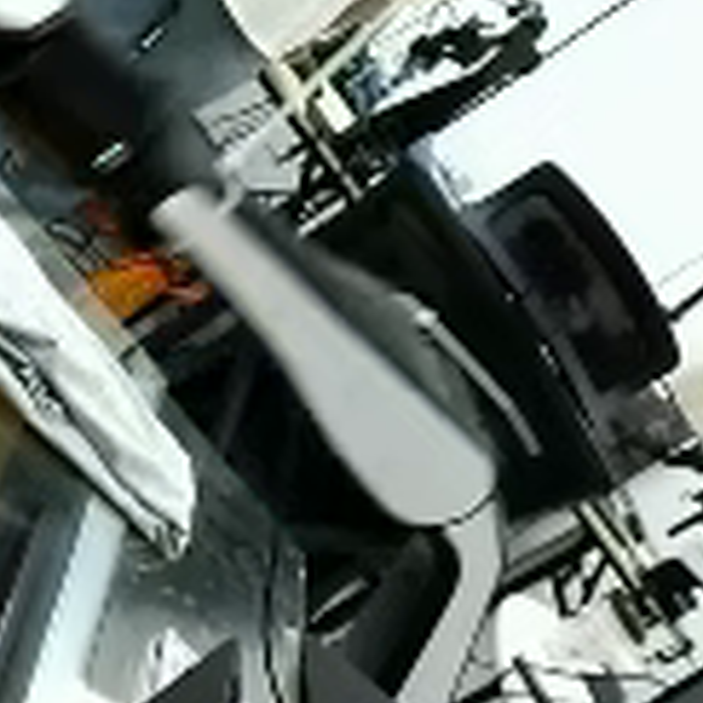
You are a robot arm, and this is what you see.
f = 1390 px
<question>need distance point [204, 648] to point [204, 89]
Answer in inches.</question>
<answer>62.0 in</answer>
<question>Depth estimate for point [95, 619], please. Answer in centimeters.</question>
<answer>94.8 cm</answer>
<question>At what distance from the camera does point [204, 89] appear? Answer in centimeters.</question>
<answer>248.2 cm</answer>
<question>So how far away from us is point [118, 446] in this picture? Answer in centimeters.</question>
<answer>108.4 cm</answer>
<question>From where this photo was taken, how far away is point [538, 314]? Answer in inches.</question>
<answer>70.8 in</answer>
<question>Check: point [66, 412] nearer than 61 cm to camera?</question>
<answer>No</answer>
